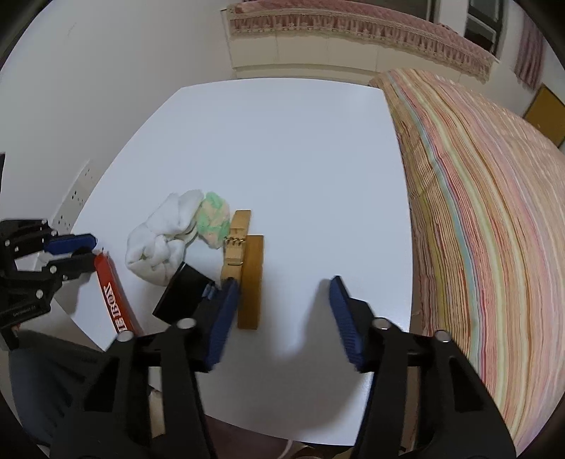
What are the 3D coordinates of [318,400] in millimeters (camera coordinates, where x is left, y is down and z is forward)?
(-20, 97, 93)

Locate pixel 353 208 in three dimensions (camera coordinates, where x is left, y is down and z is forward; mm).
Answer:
(-52, -15, 151)

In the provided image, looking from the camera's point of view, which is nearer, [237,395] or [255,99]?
[237,395]

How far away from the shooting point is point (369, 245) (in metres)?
0.14

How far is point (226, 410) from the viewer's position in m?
0.09

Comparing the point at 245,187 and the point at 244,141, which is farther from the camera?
the point at 244,141

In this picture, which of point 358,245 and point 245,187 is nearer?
point 358,245

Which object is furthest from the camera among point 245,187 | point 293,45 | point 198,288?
point 293,45

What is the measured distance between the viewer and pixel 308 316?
0.12 m

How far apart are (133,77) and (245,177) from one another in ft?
2.57

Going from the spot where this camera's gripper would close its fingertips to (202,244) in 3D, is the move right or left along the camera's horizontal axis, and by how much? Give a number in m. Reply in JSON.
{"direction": "left", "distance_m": 0.058}

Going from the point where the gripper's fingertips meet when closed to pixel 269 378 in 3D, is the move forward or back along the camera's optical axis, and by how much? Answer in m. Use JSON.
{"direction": "back", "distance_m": 0.027}

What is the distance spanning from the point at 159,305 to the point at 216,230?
0.06 metres

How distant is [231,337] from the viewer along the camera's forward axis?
116 mm

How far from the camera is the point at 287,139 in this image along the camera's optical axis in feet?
0.64

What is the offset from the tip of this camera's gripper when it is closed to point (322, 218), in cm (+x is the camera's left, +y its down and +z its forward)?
(-2.7, -4.5, 2.0)

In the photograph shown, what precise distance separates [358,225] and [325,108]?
0.509 ft

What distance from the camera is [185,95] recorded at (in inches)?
11.08

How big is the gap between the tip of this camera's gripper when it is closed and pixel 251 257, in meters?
0.03

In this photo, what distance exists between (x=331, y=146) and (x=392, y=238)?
0.330 ft

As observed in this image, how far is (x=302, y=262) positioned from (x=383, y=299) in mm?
57

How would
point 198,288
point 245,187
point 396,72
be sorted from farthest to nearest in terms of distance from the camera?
point 396,72 → point 245,187 → point 198,288

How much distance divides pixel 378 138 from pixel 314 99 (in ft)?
0.32

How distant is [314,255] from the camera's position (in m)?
0.14

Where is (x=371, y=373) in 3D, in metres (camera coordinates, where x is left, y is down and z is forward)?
(-0.051, 0.083, 0.097)

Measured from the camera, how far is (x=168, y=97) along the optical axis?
0.73m

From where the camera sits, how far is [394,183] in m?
0.16
